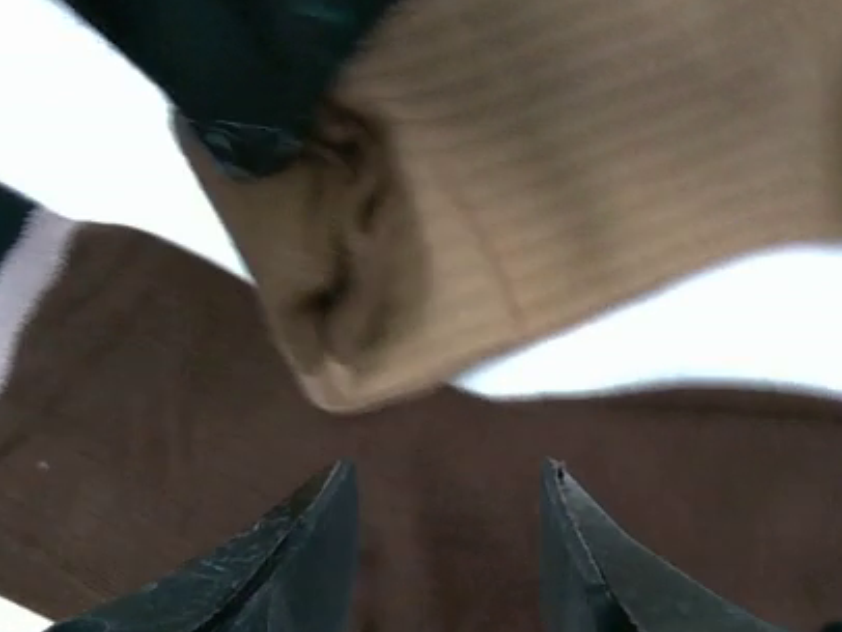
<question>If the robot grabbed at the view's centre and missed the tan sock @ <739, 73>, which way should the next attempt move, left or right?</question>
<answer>Right.</answer>
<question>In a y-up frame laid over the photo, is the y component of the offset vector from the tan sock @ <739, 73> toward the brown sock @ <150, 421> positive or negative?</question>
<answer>Negative.</answer>
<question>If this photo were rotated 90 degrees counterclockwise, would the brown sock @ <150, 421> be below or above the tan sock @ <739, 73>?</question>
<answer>Below.</answer>
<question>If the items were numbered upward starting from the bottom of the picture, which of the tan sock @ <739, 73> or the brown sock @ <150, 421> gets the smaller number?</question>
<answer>The brown sock.</answer>
